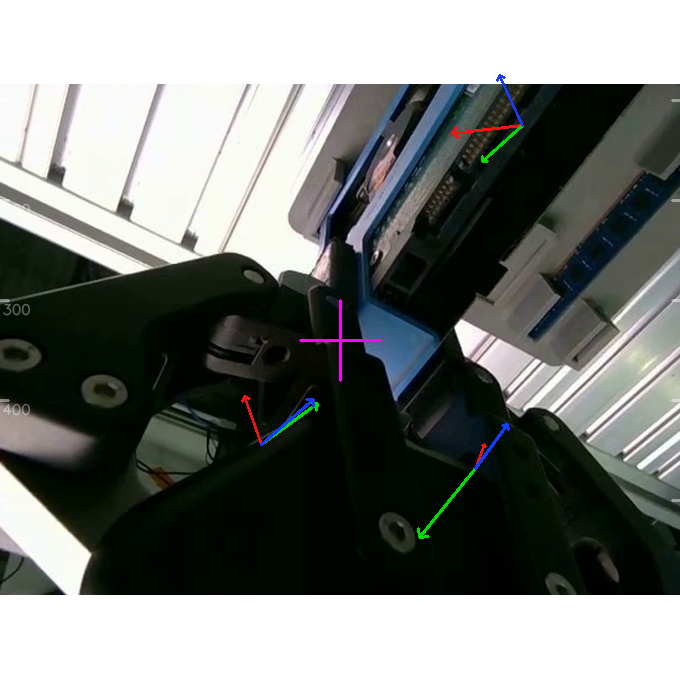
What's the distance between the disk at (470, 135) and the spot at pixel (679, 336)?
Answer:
28.9 cm.
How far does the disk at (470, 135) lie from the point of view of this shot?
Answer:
11.1 cm.
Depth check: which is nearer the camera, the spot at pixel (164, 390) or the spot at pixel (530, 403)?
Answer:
The spot at pixel (164, 390).
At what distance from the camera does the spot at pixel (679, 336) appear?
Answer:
32.0 cm.
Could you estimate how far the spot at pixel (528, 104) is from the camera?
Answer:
10.3 cm.
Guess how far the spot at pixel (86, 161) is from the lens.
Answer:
26.7 cm.
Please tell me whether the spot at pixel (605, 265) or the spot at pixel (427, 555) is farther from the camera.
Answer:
The spot at pixel (605, 265).
